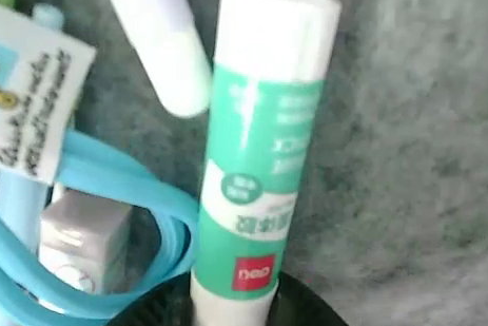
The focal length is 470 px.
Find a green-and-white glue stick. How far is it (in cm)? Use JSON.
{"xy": [276, 30], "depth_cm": 7.1}
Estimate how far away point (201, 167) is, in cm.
11.0
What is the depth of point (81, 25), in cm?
9.5
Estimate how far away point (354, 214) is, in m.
0.112
